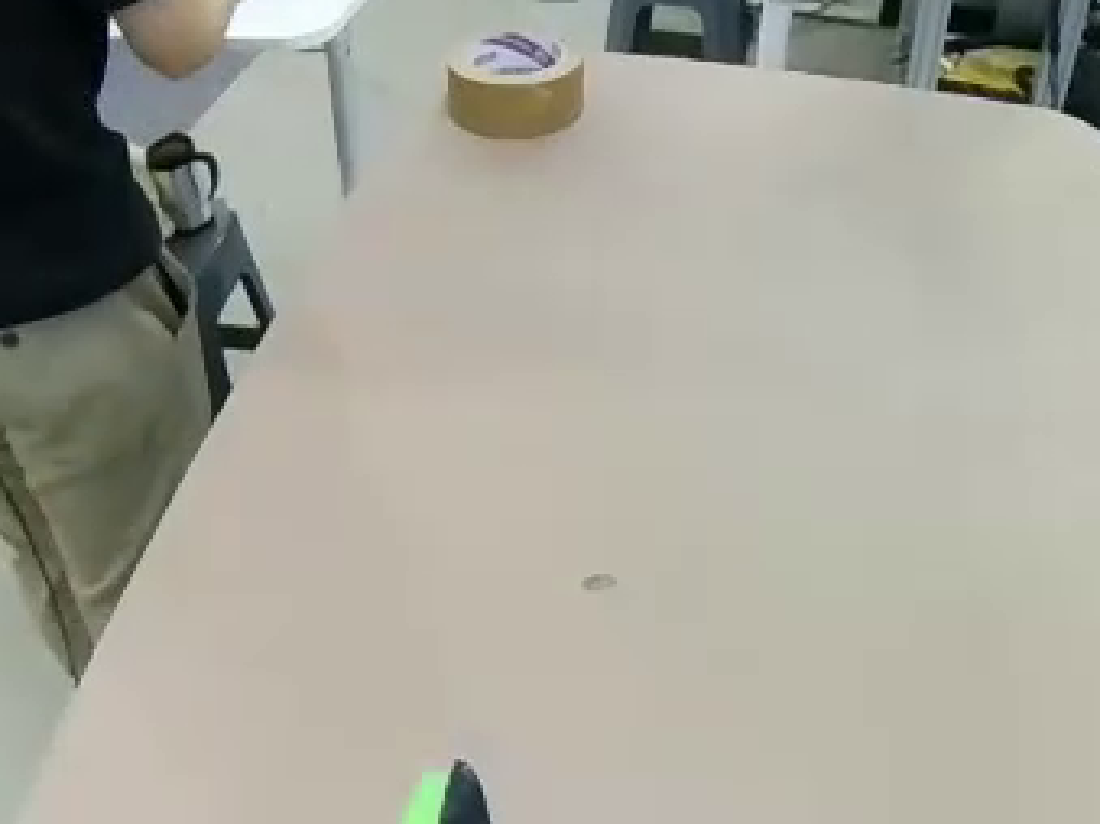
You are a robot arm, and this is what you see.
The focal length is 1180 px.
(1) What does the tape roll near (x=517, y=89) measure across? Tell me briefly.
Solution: The tape roll near (x=517, y=89) is roughly 10.5 cm across.
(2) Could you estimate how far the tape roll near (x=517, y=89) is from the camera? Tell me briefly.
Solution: From where the picture was taken, the tape roll near (x=517, y=89) is about 86.7 cm away.
